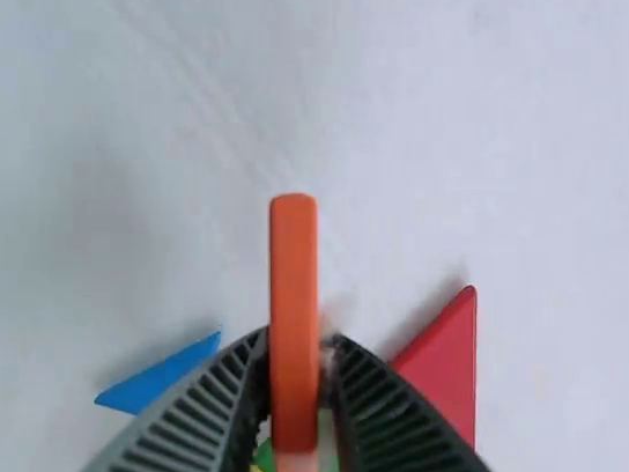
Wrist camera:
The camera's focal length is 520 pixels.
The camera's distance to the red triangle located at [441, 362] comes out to 17.4 centimetres.
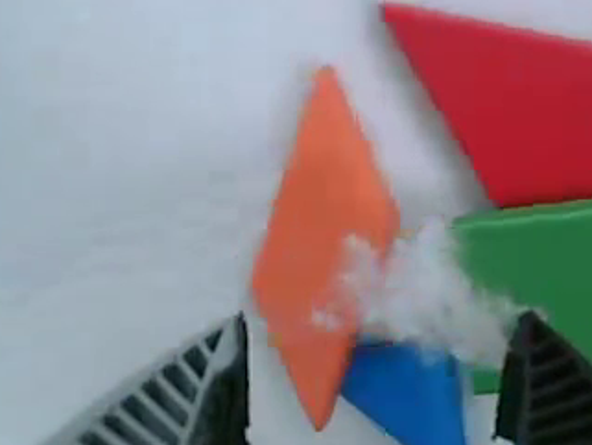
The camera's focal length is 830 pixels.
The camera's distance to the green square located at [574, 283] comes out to 15.6 centimetres.
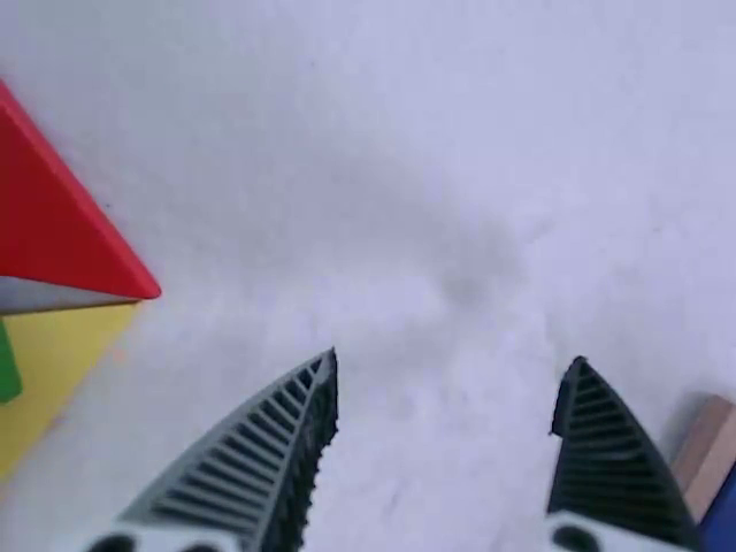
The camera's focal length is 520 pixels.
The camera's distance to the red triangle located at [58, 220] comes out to 13.0 centimetres.
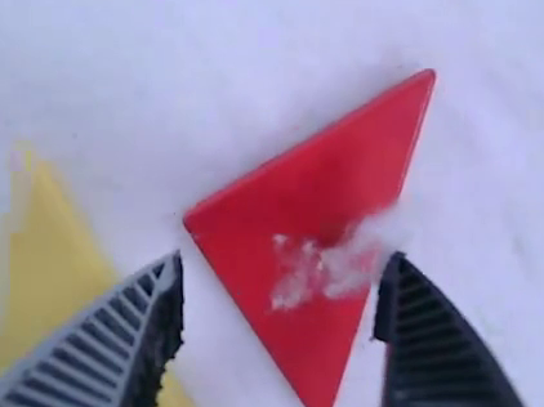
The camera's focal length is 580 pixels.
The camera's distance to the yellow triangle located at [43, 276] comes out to 15.5 centimetres.
